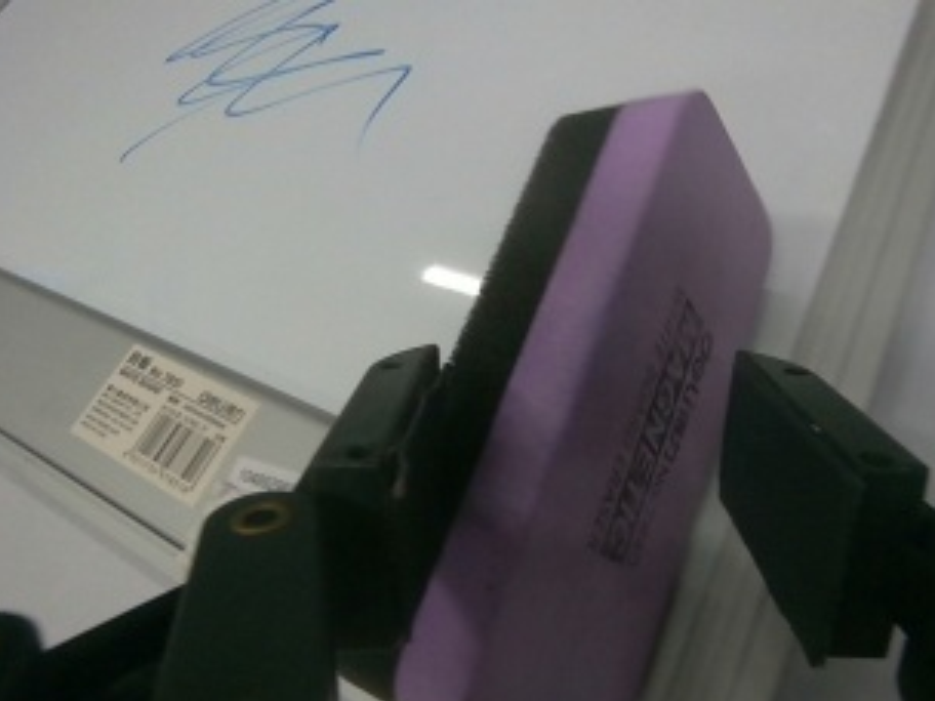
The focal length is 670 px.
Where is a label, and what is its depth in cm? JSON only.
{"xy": [164, 419], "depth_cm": 18.4}
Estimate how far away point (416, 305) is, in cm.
18.8
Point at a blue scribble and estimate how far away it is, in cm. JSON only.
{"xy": [278, 69], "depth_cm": 25.0}
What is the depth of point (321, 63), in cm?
24.3
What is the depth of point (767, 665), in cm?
12.4
